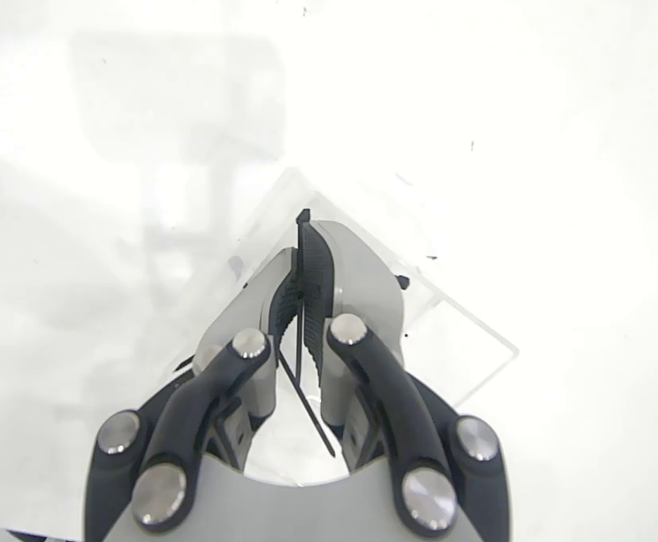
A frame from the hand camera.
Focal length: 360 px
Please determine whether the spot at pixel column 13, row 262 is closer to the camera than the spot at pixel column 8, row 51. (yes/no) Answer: No
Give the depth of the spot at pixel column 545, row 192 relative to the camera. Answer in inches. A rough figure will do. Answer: 6 inches
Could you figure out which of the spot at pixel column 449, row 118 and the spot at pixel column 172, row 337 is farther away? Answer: The spot at pixel column 172, row 337
